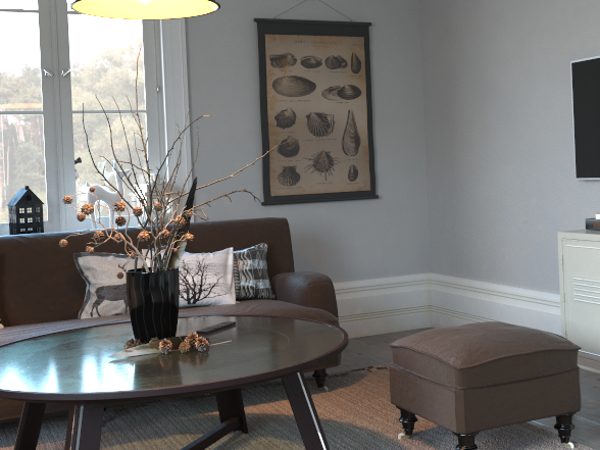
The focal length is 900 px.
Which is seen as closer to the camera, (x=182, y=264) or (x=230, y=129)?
(x=182, y=264)

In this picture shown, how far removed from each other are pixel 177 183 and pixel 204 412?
1.63 m

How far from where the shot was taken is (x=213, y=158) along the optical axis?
17.9 ft

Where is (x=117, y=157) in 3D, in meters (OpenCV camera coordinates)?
(-1.04, -0.39, 5.28)

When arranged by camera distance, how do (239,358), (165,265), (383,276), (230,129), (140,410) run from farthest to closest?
(383,276)
(230,129)
(140,410)
(165,265)
(239,358)

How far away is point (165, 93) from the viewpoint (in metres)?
5.31

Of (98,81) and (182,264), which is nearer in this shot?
(182,264)

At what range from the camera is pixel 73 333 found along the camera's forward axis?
3629 mm

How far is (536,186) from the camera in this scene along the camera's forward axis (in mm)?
4877

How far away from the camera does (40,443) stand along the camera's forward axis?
12.7 ft

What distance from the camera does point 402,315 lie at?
5.91 meters

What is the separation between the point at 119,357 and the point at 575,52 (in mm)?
2767

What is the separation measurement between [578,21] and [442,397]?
2254 millimetres

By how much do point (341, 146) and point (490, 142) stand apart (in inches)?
38.2

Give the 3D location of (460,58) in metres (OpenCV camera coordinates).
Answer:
(0.99, -1.03, 5.49)

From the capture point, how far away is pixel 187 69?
5360 millimetres

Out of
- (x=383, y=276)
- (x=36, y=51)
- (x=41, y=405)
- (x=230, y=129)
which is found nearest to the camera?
(x=41, y=405)

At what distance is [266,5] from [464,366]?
3139mm

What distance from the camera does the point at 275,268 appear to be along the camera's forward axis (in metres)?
4.93

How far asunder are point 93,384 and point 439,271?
3547 millimetres

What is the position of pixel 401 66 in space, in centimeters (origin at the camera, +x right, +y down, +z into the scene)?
(67, -104, 589)

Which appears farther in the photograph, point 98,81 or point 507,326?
point 98,81

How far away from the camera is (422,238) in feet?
19.7
